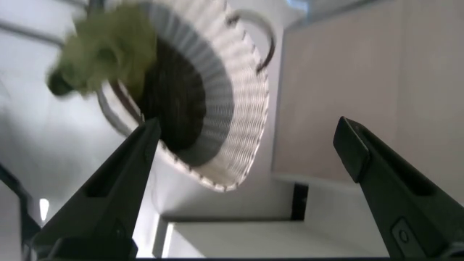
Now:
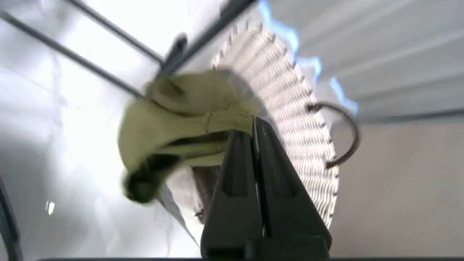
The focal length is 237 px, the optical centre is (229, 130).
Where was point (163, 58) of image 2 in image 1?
[86, 1]
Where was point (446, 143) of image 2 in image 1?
[380, 24]
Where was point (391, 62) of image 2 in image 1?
out of view
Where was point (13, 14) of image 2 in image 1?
out of view
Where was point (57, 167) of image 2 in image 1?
[27, 134]
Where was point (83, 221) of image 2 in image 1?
[72, 171]
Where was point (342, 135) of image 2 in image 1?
[294, 38]
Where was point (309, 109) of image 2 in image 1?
[229, 22]
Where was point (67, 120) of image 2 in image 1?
[14, 89]
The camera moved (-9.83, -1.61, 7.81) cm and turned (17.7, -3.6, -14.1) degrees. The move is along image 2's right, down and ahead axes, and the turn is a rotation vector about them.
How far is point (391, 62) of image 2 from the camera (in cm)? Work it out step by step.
In image 1: out of view, so can't triangulate
Estimated depth: about 97.9 cm
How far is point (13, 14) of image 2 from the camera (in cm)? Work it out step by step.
In image 1: out of view, so can't triangulate
Estimated depth: about 60.8 cm
